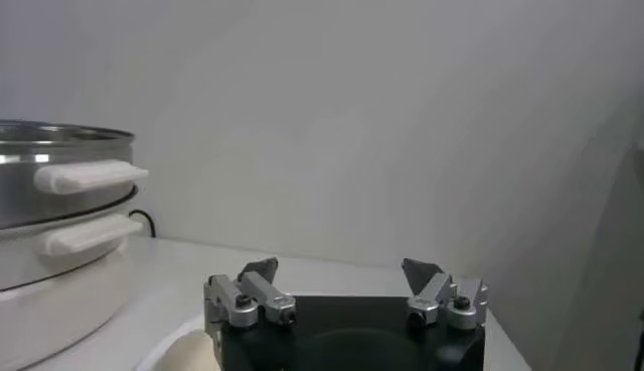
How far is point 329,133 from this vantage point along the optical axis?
1.945 ft

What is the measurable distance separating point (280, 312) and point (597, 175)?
63.3 centimetres

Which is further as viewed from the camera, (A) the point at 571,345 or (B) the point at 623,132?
(A) the point at 571,345

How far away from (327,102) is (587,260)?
0.539 metres

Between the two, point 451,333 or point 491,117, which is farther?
point 491,117

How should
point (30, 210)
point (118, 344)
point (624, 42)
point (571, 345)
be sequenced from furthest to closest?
1. point (571, 345)
2. point (624, 42)
3. point (118, 344)
4. point (30, 210)

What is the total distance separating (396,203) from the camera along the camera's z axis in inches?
23.61

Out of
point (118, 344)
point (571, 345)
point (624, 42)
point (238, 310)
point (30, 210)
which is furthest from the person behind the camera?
point (571, 345)

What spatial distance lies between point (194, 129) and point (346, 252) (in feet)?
1.218

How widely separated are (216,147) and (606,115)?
67.2 cm

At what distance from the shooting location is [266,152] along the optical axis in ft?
2.014

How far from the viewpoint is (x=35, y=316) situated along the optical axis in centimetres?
30.8

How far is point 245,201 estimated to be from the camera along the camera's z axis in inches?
24.99

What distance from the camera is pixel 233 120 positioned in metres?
0.613

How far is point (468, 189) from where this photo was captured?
1.901 feet

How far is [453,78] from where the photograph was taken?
0.551 metres

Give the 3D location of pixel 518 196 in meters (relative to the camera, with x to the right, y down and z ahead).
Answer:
(0.337, 0.016, 0.571)

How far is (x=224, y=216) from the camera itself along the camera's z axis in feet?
2.116

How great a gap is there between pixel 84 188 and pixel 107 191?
6.8 cm

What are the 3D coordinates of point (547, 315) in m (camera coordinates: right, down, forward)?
(0.411, 0.236, 0.604)

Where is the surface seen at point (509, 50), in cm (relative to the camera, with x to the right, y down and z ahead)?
(30.1, -22.2, 53.4)

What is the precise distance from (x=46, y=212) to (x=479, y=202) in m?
0.597
